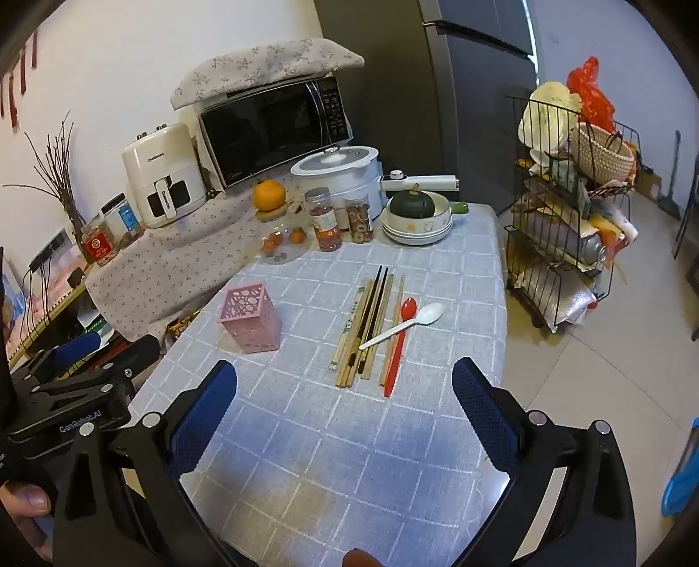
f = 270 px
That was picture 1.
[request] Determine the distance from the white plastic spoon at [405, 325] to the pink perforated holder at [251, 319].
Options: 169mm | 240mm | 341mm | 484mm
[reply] 240mm
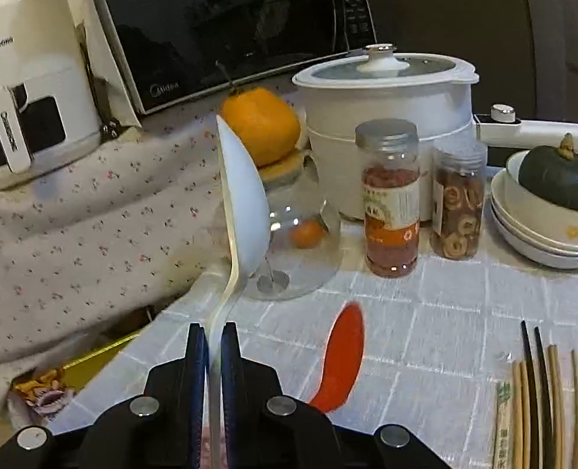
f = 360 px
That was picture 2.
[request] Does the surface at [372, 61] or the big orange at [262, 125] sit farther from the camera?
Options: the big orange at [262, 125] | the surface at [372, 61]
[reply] the surface at [372, 61]
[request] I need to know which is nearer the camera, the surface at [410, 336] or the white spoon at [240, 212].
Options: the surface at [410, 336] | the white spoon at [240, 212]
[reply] the white spoon at [240, 212]
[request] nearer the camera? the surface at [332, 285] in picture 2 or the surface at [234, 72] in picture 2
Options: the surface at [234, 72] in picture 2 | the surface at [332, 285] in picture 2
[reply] the surface at [332, 285] in picture 2
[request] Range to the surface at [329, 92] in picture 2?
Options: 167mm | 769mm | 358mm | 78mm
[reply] 358mm
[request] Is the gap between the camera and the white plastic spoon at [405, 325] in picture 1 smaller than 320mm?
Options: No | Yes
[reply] No
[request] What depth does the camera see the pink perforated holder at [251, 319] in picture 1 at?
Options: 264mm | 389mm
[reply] 389mm
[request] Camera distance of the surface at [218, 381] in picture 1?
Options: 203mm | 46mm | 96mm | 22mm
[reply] 96mm
